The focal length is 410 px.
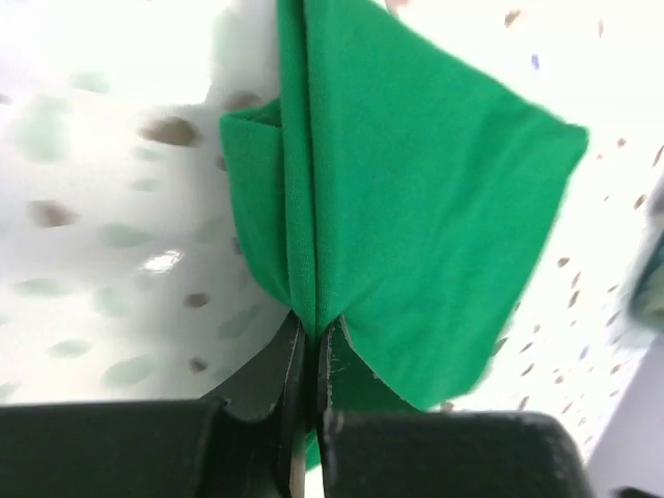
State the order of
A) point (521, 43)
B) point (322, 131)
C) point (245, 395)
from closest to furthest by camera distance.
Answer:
point (245, 395) < point (322, 131) < point (521, 43)

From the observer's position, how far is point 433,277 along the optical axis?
0.821ft

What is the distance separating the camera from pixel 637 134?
13.33 inches

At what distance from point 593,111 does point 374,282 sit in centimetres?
22.4

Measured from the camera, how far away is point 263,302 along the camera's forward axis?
0.667 ft

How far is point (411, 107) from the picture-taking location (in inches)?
7.83

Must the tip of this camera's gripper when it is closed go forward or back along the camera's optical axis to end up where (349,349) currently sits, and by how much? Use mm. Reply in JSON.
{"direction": "back", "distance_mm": 45}

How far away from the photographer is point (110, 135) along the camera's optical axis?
5.67 inches

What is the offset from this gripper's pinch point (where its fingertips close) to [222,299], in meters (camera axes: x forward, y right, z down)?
(0.042, -0.047, -0.002)

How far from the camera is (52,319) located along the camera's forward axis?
15.5 cm

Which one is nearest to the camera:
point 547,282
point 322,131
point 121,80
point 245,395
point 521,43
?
point 245,395

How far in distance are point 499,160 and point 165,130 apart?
19.1cm

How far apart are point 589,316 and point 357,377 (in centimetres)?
42.7

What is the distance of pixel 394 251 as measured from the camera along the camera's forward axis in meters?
0.214

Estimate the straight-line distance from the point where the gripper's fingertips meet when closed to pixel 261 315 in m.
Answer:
0.066

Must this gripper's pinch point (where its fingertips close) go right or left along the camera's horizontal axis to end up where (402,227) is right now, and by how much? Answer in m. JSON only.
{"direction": "right", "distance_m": 0.042}

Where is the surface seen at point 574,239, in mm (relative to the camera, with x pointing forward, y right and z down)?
(346, 203, -11)

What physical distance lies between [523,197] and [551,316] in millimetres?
155

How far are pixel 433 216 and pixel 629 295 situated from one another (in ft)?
1.201

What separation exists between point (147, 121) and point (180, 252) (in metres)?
0.054

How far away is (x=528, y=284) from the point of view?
1.091 feet

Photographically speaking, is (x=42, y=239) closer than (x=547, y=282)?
Yes

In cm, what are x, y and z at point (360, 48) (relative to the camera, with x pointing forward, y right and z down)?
(17.2, 0.9, -8.7)

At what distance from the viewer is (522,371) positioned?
1.262 ft

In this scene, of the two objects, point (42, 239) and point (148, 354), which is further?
point (148, 354)

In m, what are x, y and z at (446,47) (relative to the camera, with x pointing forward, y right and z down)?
(0.205, 0.055, -0.105)
